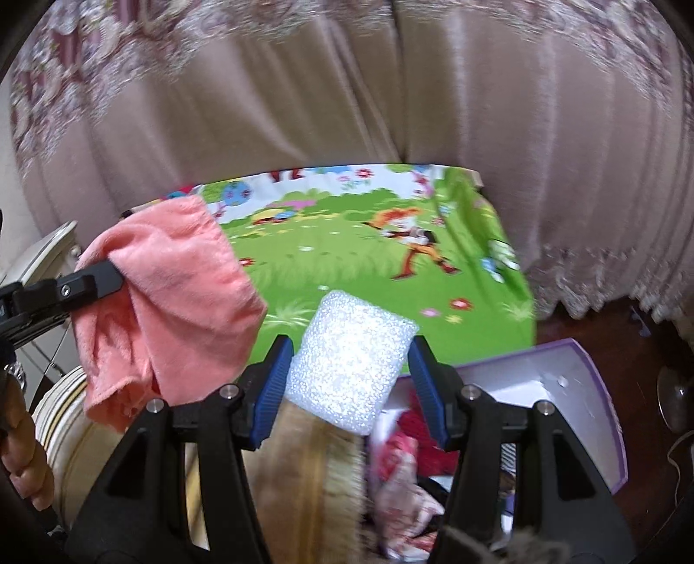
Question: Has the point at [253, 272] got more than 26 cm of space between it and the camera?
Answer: Yes

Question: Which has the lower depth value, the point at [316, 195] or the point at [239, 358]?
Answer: The point at [239, 358]

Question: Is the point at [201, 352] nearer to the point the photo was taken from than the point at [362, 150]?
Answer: Yes

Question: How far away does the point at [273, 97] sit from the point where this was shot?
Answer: 56.2 cm

